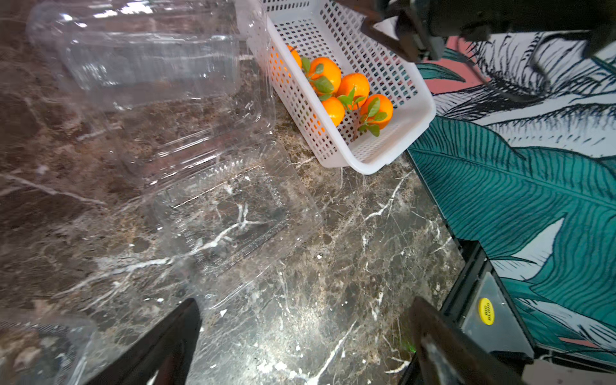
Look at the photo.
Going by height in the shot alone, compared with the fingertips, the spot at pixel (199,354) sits lower.
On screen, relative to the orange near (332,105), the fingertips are lower.
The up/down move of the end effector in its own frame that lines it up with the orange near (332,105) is 0.04 metres up.
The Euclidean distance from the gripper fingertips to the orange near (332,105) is 0.30 metres.
